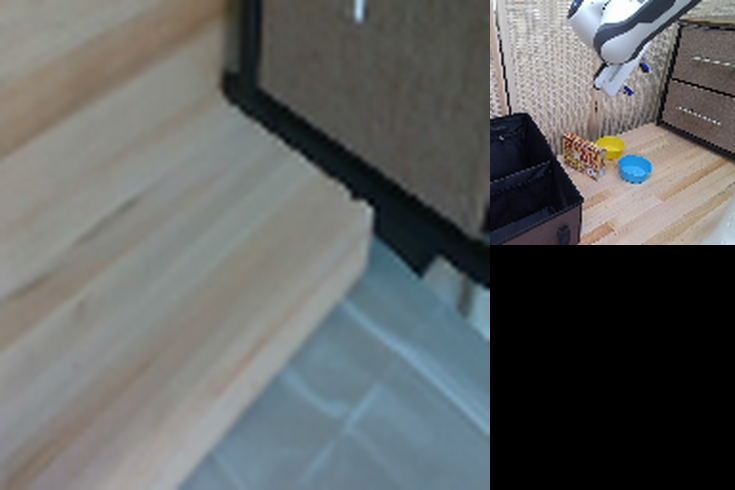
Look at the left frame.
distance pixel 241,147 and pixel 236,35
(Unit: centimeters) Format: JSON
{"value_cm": 8.6}
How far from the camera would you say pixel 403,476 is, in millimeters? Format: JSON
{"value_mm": 795}
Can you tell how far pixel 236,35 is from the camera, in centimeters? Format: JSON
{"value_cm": 61.4}
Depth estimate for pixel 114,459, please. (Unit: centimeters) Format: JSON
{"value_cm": 65.1}
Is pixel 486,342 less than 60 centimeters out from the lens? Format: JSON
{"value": false}
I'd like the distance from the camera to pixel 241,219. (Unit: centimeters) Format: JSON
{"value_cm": 70.3}
